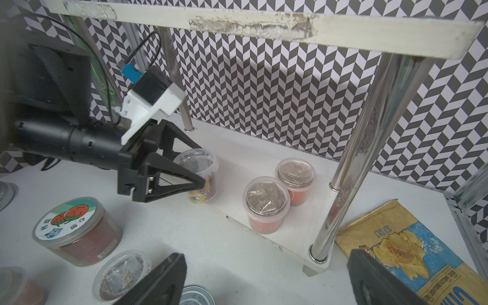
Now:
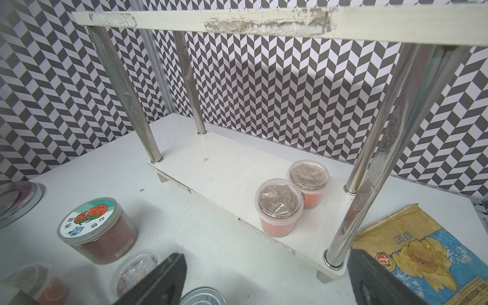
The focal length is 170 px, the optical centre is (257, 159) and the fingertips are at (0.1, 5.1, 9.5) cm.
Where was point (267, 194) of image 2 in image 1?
[254, 192]
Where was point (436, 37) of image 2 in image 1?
[405, 48]
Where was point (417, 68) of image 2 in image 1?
[391, 75]
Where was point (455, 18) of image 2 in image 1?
[422, 32]
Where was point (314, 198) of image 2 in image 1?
[301, 195]
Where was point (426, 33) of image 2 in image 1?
[397, 44]
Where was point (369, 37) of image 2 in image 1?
[347, 45]
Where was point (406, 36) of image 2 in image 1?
[380, 46]
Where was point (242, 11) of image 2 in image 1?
[226, 11]
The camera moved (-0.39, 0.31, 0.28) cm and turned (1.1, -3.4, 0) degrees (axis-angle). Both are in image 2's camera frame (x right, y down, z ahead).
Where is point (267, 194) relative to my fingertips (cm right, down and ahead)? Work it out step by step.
Match in image 1: (254, 192)
Lens distortion: small
Corrected for the turn = (254, 192) rotated by (-1.1, 3.4, 0) degrees = (264, 195)
Disparity in x = 264 - 267 = -3 px, too small to triangulate
Estimated depth ~ 28.3 cm
Right of the camera ~ 1.7 cm
Down from the camera ~ 5.3 cm
From the fingertips = (right, down, depth) - fingertips = (1.7, 5.3, 28.3) - (0.1, 5.1, 9.5) = (1.6, 0.2, 18.8) cm
Between the fingers? no
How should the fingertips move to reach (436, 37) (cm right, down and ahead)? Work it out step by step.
Match in image 1: (405, 48)
Lens distortion: small
Corrected for the turn = (405, 48) rotated by (-1.1, 3.4, 0) degrees = (422, 47)
Disparity in x = 422 - 436 = -14 px
Pixels from centre = 422 - 257 = 165 px
Depth = (focal length * move right - pixels from centre * move ahead) / disparity = (170 * (-0.39) - 165 * 0.28) / (-14) = (-66.3 - 46.2) / (-14) = -112.5 / (-14) = 8.0 cm
Right of the camera ~ 8.4 cm
Down from the camera ~ -5.5 cm
From the fingertips = (right, down, depth) - fingertips = (8.4, -5.5, 8.0) - (0.1, 5.1, 9.5) = (8.3, -10.6, -1.5) cm
Between the fingers? no
